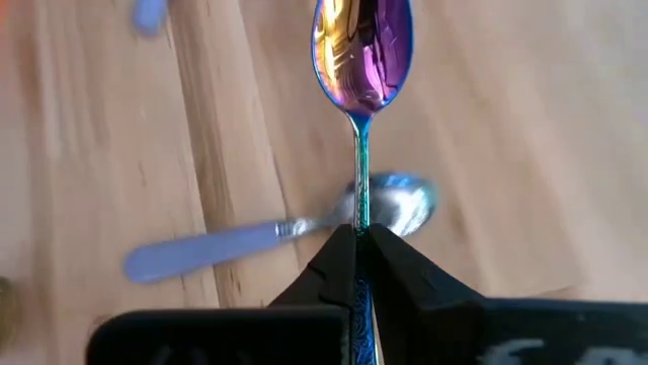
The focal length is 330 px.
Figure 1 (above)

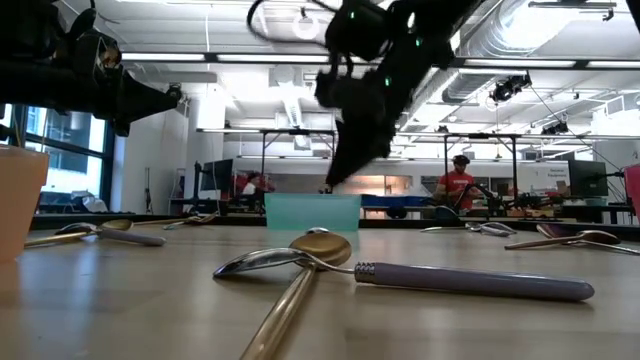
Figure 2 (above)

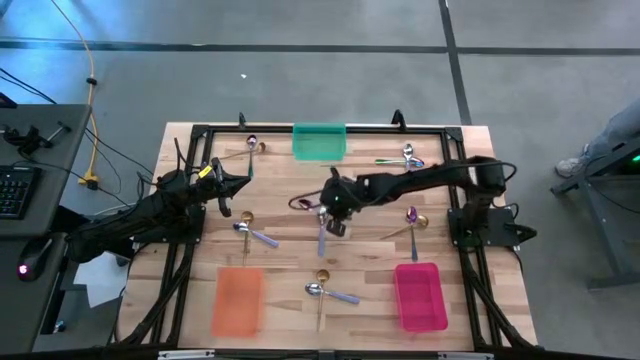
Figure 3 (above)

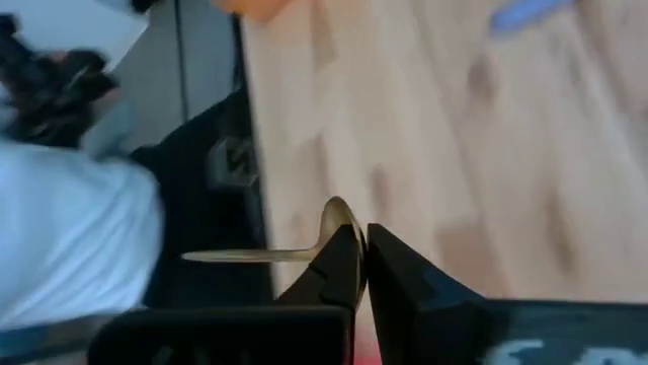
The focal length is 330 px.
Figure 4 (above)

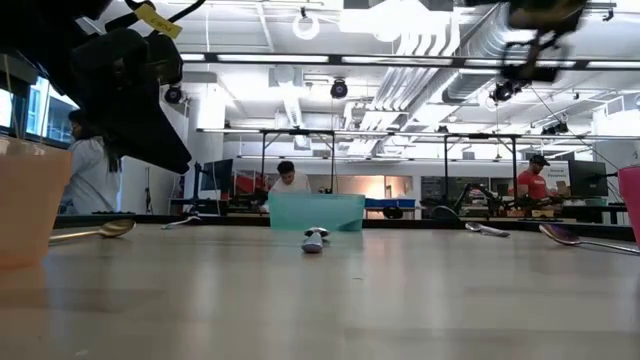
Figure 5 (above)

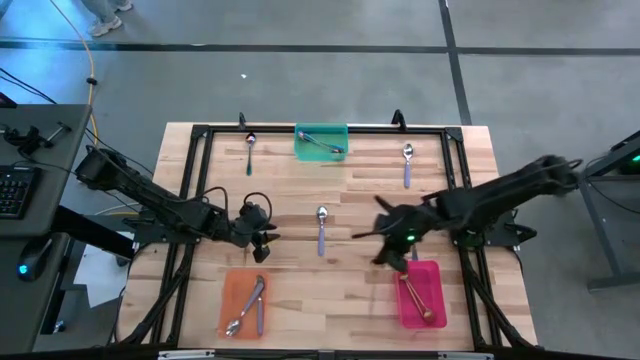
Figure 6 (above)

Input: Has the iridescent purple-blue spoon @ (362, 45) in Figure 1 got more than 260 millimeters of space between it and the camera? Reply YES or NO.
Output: NO
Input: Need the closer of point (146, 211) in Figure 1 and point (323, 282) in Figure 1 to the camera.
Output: point (323, 282) in Figure 1
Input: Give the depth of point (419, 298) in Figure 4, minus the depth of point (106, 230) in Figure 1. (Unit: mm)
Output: -122
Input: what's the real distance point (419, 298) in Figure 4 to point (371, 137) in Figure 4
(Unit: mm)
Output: 251
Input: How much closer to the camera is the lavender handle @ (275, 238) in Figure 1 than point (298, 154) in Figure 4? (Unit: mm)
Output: 190
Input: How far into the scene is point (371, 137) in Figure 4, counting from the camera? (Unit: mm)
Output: 303
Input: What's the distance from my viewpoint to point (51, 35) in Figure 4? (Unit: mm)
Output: 2546
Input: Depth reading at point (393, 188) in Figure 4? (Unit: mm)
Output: 285
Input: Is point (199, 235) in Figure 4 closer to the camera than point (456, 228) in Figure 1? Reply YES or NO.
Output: NO
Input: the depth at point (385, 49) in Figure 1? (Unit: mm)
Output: 107
